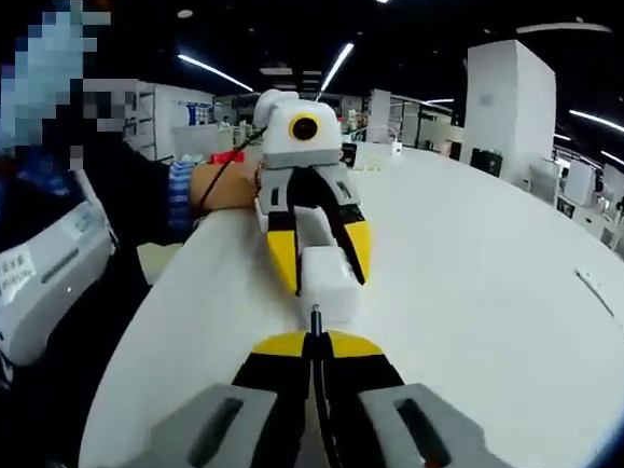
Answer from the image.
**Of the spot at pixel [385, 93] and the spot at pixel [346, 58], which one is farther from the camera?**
the spot at pixel [385, 93]

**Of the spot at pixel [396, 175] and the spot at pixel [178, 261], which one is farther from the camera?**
the spot at pixel [396, 175]

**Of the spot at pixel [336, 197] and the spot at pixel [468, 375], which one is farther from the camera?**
the spot at pixel [336, 197]

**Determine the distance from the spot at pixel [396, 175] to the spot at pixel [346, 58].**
517.8 centimeters

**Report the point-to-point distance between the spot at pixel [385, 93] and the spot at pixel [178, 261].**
733.3 centimeters

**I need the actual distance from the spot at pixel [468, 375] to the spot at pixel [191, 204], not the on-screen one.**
37.4 centimeters

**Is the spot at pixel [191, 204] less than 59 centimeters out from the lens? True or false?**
true

